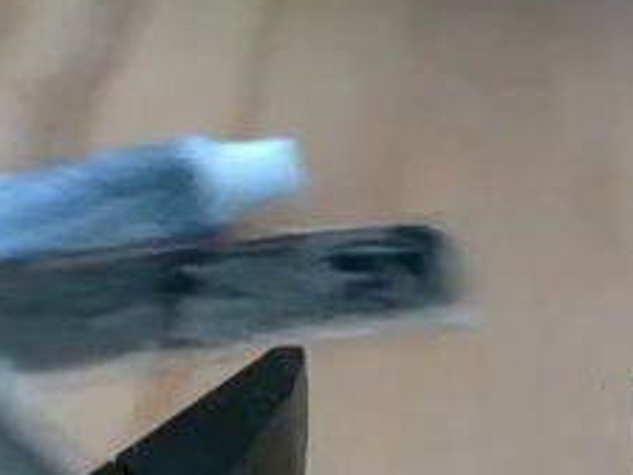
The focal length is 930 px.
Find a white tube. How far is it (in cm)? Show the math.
Position in the image: (100, 199)
Edge pixels: (93, 152), (107, 247)
Span in pixels = √((107 - 93)² + (247 - 152)²) = 96 px
True span ≈ 2.4 cm
Depth = focal length × true span / span in pixels = 930 × 2.4 / 96 = 23.2 cm
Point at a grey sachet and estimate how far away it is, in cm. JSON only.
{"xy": [196, 284], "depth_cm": 22.8}
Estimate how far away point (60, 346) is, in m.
0.214
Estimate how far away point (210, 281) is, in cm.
22.8
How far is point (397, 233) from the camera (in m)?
0.244
